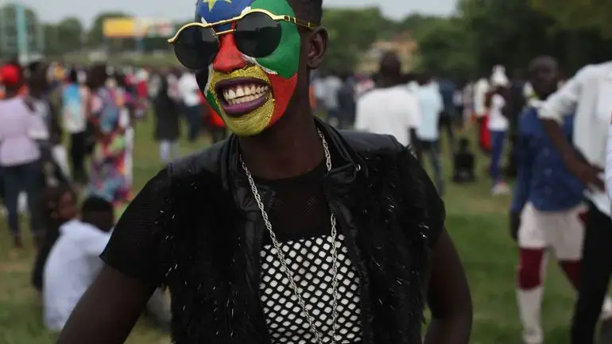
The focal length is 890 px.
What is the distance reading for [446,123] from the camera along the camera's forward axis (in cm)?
1853

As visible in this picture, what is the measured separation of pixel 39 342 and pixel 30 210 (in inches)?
118

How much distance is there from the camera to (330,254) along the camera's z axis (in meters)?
1.96

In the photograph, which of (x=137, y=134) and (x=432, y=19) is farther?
(x=432, y=19)

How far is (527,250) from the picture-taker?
552cm

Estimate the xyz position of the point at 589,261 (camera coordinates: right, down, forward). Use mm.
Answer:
(1420, 450, 4441)

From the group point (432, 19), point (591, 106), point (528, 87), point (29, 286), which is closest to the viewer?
point (591, 106)

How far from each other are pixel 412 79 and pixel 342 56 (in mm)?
55357

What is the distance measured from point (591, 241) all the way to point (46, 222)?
444 cm

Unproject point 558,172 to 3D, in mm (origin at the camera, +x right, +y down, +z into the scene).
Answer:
(1549, 0, 5441)

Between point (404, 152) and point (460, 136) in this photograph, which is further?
point (460, 136)

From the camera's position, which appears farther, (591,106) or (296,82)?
(591,106)

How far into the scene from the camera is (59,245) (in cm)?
613

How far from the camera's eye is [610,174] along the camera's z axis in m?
2.16

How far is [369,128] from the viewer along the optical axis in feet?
26.3

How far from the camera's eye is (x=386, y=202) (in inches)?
79.4

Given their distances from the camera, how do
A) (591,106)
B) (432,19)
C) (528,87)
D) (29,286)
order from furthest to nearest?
1. (432,19)
2. (528,87)
3. (29,286)
4. (591,106)

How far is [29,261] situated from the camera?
8.66 m

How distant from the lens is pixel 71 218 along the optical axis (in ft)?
22.6

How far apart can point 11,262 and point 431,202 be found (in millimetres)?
7267

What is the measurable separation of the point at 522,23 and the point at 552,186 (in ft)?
97.4

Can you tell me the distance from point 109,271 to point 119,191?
8546 millimetres

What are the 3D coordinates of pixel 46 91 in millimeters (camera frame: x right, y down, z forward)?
(-3550, -1098, 12125)
